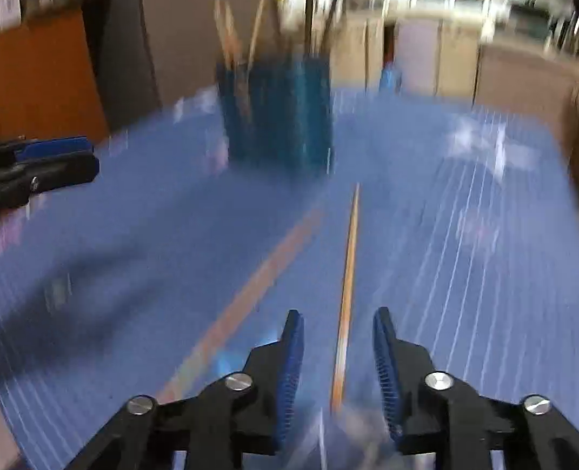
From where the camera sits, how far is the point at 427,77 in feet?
8.270

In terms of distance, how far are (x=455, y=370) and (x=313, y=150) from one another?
26.7 cm

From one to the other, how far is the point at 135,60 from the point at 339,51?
1267mm

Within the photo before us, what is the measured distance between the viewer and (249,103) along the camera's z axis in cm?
35.1

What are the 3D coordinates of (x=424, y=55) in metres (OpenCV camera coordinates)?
(1.113, -1.558, 2.402)

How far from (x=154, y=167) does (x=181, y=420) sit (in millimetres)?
468

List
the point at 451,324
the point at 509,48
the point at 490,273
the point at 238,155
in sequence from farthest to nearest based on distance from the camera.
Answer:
the point at 509,48
the point at 238,155
the point at 490,273
the point at 451,324

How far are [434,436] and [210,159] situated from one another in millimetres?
460

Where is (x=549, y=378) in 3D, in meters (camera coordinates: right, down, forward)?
(0.172, 0.101, 0.159)

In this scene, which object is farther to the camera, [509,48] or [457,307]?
[509,48]

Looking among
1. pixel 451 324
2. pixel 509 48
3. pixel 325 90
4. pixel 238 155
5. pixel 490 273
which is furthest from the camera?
pixel 509 48

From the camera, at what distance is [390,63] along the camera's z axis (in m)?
2.578

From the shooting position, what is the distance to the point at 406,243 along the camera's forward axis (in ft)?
0.930

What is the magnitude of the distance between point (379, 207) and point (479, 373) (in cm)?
19.6

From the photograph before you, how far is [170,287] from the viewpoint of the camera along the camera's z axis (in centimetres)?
28.1

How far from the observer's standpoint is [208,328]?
24.1 centimetres

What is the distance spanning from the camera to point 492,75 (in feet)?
3.605

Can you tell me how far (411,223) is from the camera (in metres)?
0.305

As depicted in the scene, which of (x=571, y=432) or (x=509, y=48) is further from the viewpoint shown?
(x=509, y=48)

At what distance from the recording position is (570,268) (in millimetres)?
225

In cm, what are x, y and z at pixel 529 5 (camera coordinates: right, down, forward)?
(128.3, -130.8, 115.8)

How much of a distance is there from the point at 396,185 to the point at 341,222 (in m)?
0.091

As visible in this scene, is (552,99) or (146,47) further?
(552,99)
